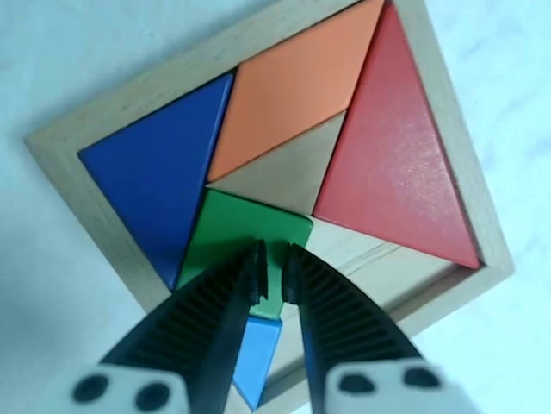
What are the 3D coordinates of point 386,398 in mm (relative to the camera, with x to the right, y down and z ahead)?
(18, 34, 69)

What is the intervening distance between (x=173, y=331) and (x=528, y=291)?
5.86 inches

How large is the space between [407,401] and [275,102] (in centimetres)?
8.4

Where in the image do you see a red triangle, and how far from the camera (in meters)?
(392, 165), 0.128 meters

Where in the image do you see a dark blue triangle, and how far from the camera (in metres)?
[159,172], 0.113 metres

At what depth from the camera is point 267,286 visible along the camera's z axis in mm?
118

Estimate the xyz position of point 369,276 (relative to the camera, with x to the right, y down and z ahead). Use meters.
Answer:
(0.032, 0.025, 0.143)

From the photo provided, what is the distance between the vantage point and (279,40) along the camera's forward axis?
11.3 cm

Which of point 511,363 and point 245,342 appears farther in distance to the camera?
point 511,363

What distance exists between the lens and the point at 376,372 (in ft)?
0.243

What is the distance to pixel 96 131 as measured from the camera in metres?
0.107

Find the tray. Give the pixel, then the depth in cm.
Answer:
(156, 94), 10.9 cm

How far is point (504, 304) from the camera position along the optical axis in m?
0.163

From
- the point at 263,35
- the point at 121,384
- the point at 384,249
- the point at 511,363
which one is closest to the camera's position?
the point at 121,384

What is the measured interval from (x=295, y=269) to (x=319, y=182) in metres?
0.029

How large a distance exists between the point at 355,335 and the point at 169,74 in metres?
0.084

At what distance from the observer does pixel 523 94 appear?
0.145 metres

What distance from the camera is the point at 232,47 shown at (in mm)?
111

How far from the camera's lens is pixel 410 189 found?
5.19 inches

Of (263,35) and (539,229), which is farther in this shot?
(539,229)
